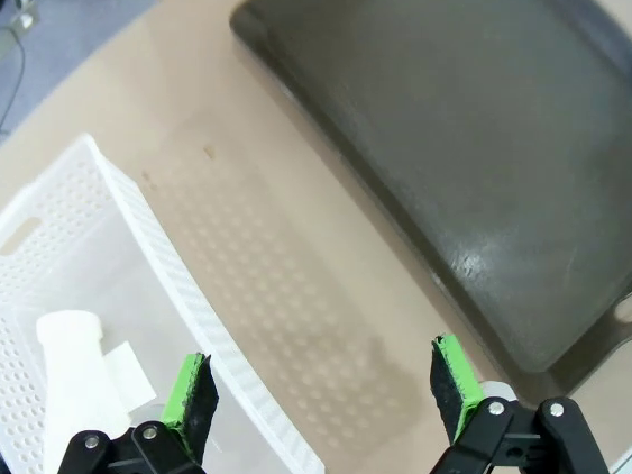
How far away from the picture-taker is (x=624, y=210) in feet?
0.872

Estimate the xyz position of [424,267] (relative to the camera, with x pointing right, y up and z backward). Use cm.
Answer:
(7.7, -2.2, -28.0)

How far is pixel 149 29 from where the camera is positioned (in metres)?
0.344

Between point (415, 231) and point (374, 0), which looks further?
point (374, 0)

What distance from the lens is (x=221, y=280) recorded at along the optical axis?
29.3 cm

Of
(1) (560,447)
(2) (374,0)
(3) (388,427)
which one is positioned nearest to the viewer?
(1) (560,447)

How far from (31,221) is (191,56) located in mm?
197

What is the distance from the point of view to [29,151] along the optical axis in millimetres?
338

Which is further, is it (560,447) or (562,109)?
(562,109)

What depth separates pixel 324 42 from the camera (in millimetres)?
313

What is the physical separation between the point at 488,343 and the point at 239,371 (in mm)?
170

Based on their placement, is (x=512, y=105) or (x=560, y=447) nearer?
(x=560, y=447)

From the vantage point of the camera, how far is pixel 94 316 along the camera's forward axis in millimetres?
277

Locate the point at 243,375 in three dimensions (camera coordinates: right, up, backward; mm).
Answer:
(-44, -85, -238)

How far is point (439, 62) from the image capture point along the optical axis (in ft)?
0.985

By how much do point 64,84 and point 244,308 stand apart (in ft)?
0.993

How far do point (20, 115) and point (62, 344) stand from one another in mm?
1626

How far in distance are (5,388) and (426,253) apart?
1.160 ft

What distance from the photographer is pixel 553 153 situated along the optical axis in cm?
28.0

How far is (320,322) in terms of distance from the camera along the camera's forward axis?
0.281 metres

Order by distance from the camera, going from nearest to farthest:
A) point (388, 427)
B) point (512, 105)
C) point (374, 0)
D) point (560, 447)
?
1. point (560, 447)
2. point (388, 427)
3. point (512, 105)
4. point (374, 0)

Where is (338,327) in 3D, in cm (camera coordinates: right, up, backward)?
(1.6, -6.3, -27.9)

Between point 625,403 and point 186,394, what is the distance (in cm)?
33.2
